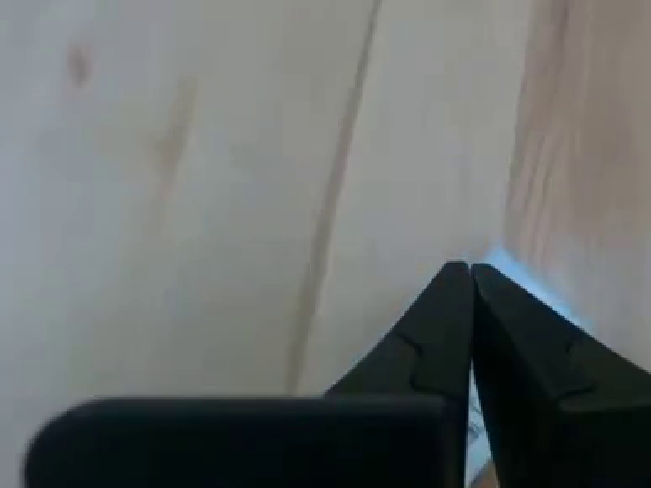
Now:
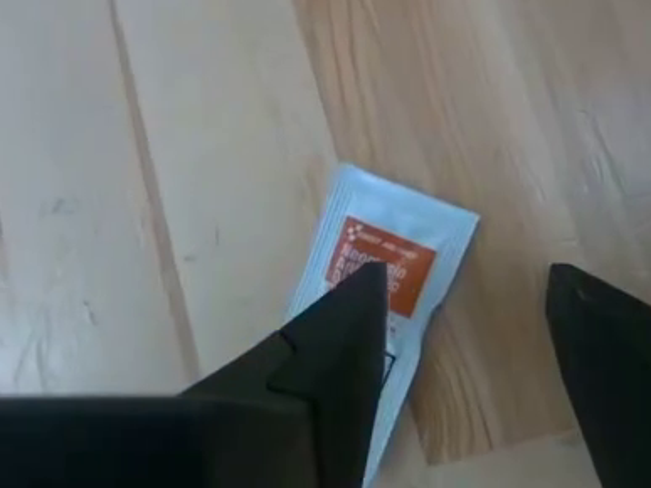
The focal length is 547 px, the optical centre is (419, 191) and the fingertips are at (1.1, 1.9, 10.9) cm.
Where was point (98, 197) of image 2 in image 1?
[283, 172]
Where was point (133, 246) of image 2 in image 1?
[296, 232]
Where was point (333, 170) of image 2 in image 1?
[494, 253]
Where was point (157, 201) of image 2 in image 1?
[332, 204]
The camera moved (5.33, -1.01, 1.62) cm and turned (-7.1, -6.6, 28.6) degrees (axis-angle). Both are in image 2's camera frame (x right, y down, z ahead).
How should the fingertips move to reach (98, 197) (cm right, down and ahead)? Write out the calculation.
Match in image 1: (283, 172)
Lens distortion: small
Without the rotation = (283, 172) rotated by (7.1, 6.6, -28.6) degrees = (336, 159)
Disparity in x = 336 − 98 = 238 px
Pixels from centre = 336 − 419 = -83 px
Depth = (focal length × move right − pixels from centre × move ahead) ÷ disparity = (547 × 5.33 − (-83) × 1.62) ÷ 238 = (2915.51 − (-134.46)) ÷ 238 = 3049.97 ÷ 238 = 12.8 cm
Right of the camera = (x − centre x) × depth ÷ focal length = (98 − 419) × 12.8 ÷ 547 = -7.5 cm
Down from the camera = (y − centre y) × depth ÷ focal length = (197 − 191) × 12.8 ÷ 547 = 0.1 cm
From the fingertips = (right, down, depth) − fingertips = (-7.5, 0.1, 12.8) − (1.1, 1.9, 10.9) = (-8.6, -1.8, 1.9) cm
Between the fingers? no
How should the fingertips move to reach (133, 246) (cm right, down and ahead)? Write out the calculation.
Match in image 1: (296, 232)
Lens distortion: small
Without the rotation = (296, 232) rotated by (7.1, 6.6, -28.6) degrees = (376, 204)
Disparity in x = 376 − 133 = 243 px
Pixels from centre = 376 − 419 = -43 px
Depth = (focal length × move right − pixels from centre × move ahead) ÷ disparity = (547 × 5.33 − (-43) × 1.62) ÷ 243 = (2915.51 − (-69.66)) ÷ 243 = 2985.17 ÷ 243 = 12.3 cm
Right of the camera = (x − centre x) × depth ÷ focal length = (133 − 419) × 12.3 ÷ 547 = -6.4 cm
Down from the camera = (y − centre y) × depth ÷ focal length = (246 − 191) × 12.3 ÷ 547 = 1.2 cm
From the fingertips = (right, down, depth) − fingertips = (-6.4, 1.2, 12.3) − (1.1, 1.9, 10.9) = (-7.5, -0.7, 1.4) cm
Between the fingers? no
